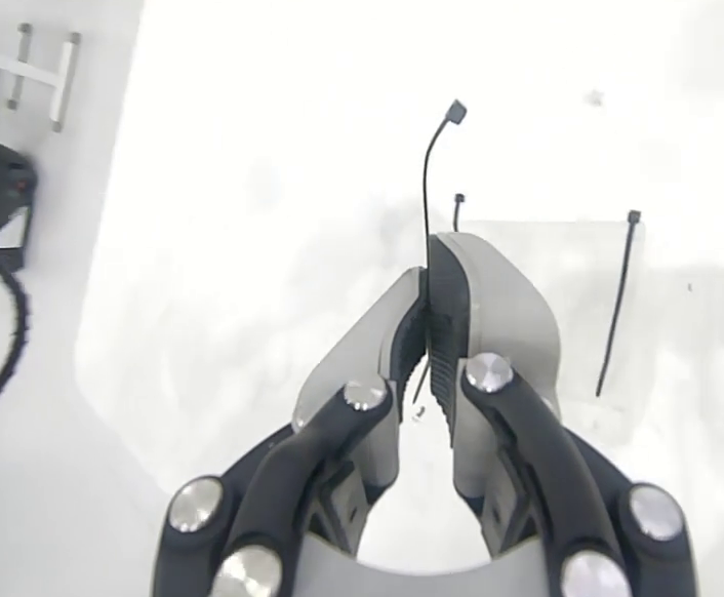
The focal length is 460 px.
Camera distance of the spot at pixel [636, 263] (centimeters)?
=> Seen from the camera, the spot at pixel [636, 263] lies at a depth of 20 centimeters.
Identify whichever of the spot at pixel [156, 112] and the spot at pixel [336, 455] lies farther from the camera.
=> Of the spot at pixel [156, 112] and the spot at pixel [336, 455], the camera is farther from the spot at pixel [156, 112].
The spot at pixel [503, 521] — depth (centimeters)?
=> Seen from the camera, the spot at pixel [503, 521] lies at a depth of 8 centimeters.
